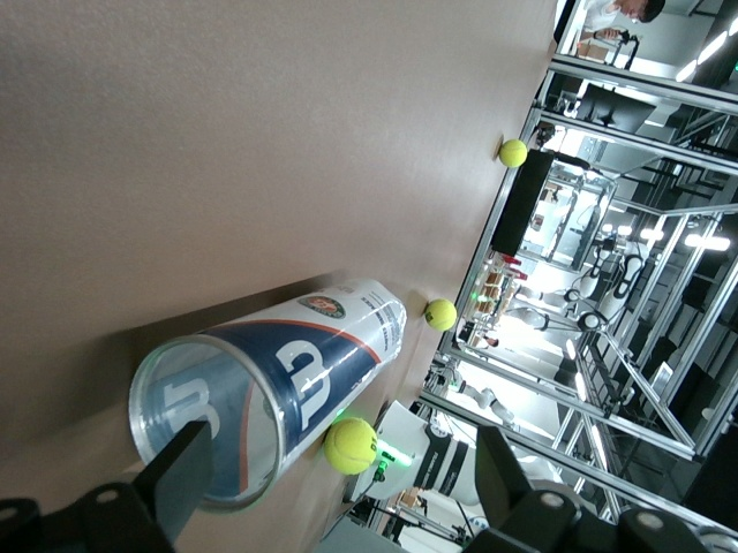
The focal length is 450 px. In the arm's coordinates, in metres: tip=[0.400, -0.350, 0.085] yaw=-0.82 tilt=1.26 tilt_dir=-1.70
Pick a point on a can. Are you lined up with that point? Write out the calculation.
Can: at (270, 375)
Going straight down, the gripper lands at: (164, 357)
Error right in the image ~ 0.015 m
Error up in the image ~ -0.006 m
Image right, in the arm's axes = (cos(yaw), sin(yaw)) = (cos(-0.82), sin(-0.82)) = (0.682, -0.731)
Image up, in the arm's axes = (-sin(yaw), cos(yaw)) = (0.731, 0.682)
Move = error right * image right + error up * image up = 0.015 * (0.682, -0.731) + (-0.006) * (0.731, 0.682) = (0.006, -0.015) m
Goal = tip + move = (0.400, -0.350) + (0.006, -0.015) = (0.406, -0.365) m
Distance to move = sqrt(0.006**2 + (-0.015)**2) = 0.016 m
Lined up (within 0.02 m)? 0.016 < 0.02, so yes
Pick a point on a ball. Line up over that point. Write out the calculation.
Ball: at (349, 446)
Going straight down, the gripper lands at: (164, 357)
Error right in the image ~ 0.096 m
Error up in the image ~ -0.371 m
Image right, in the arm's axes = (cos(yaw), sin(yaw)) = (cos(-0.82), sin(-0.82)) = (0.682, -0.731)
Image up, in the arm's axes = (-sin(yaw), cos(yaw)) = (0.731, 0.682)
Move = error right * image right + error up * image up = 0.096 * (0.682, -0.731) + (-0.371) * (0.731, 0.682) = (-0.206, -0.323) m
Goal = tip + move = (0.400, -0.350) + (-0.206, -0.323) = (0.194, -0.673) m
Distance to move = sqrt((-0.206)**2 + (-0.323)**2) = 0.383 m
Lined up to begin with (within 0.02 m)? 0.383 >= 0.02, so no
